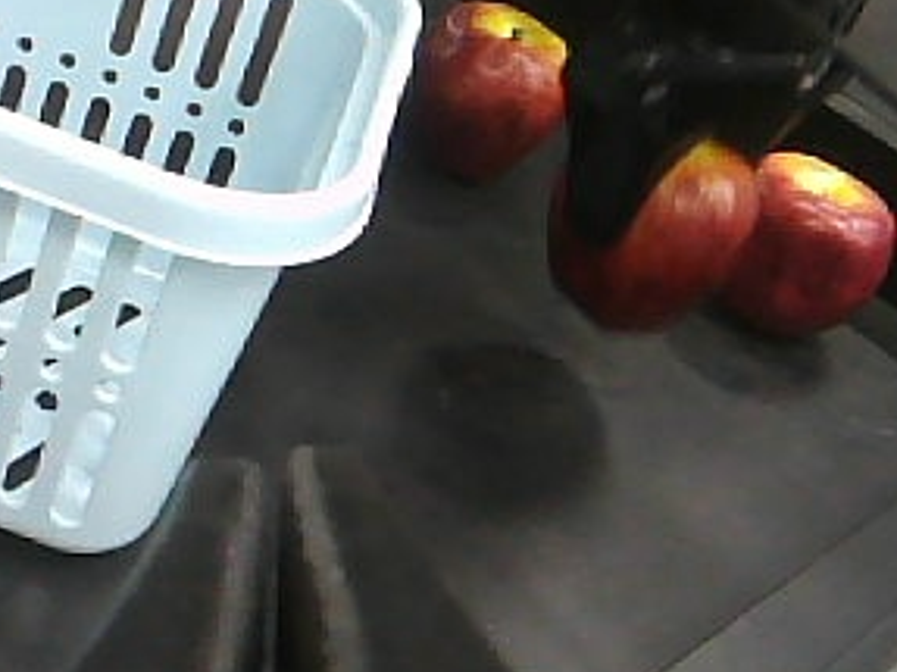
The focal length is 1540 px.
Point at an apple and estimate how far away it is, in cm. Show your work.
Pixel: (817, 254)
Edges: (788, 335), (837, 171)
Span in the image = sqrt((837 - 788)^2 + (335 - 171)^2) = 171 px
Actual span: about 7.8 cm
Depth = focal length * actual span / span in the image = 1540 * 7.8 / 171 = 70.2 cm
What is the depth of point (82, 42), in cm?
55.8
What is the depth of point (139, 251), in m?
0.38
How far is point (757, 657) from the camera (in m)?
0.44
